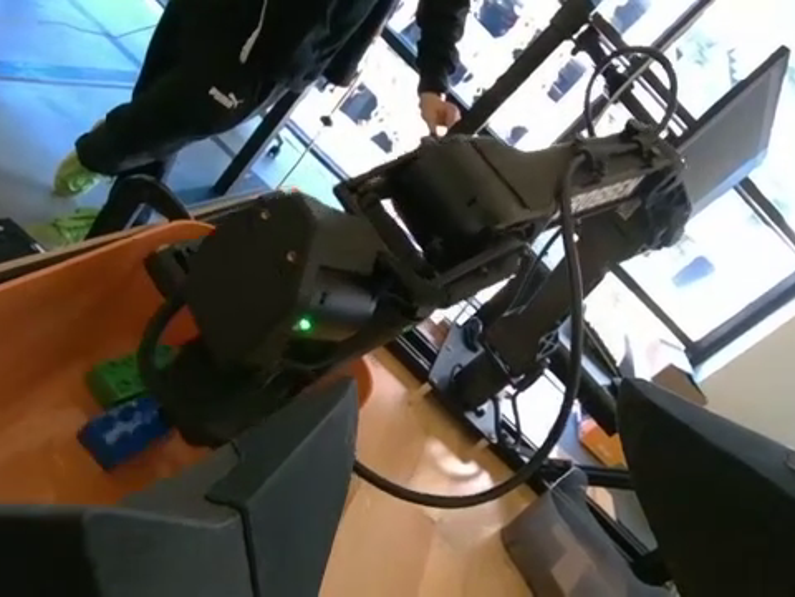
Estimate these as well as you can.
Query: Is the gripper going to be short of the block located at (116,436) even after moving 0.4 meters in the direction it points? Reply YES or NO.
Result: NO
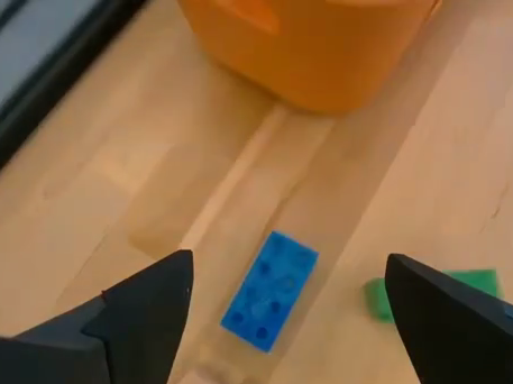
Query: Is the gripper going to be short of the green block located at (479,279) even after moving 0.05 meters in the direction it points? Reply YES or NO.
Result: YES
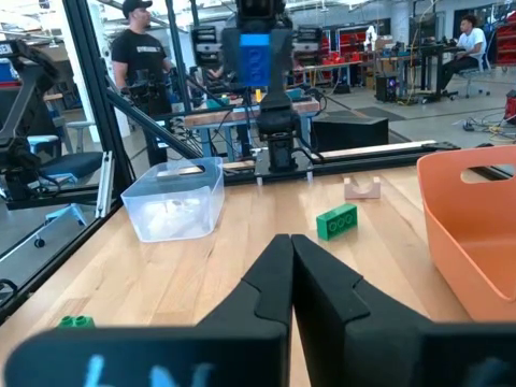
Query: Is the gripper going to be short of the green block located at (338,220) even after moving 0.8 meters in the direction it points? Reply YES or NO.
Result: NO
